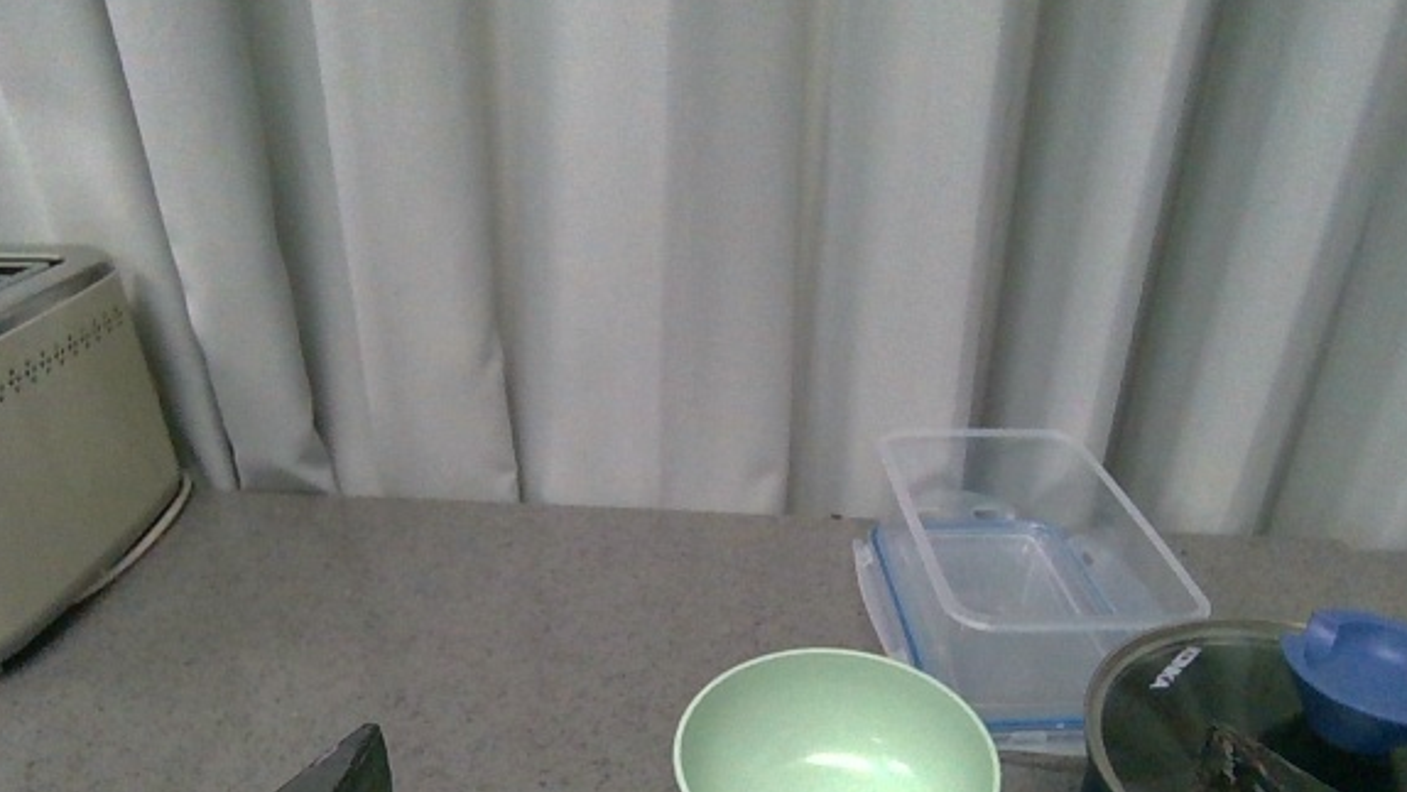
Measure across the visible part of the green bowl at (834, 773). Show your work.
Real size ≈ 12.8 cm
Edge pixels: (680, 785), (998, 785)
Size in pixels = 998 - 680 = 318 px
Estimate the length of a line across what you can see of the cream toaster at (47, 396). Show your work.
Real size ≈ 22.6 cm
Edge pixels: (47, 251), (47, 624)
Size in pixels = 624 - 251 = 373 px
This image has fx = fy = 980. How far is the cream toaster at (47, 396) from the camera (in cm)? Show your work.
Distance from the camera = focal length * real size / size in pixels = 980 * 22.6 / 373 = 59.4 cm
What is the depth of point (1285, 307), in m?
0.590
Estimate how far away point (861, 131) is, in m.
0.565
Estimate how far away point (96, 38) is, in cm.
55.3
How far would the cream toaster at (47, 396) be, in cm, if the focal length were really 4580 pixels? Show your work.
Distance from the camera = focal length * real size / size in pixels = 4580 * 22.6 / 373 = 277.5 cm
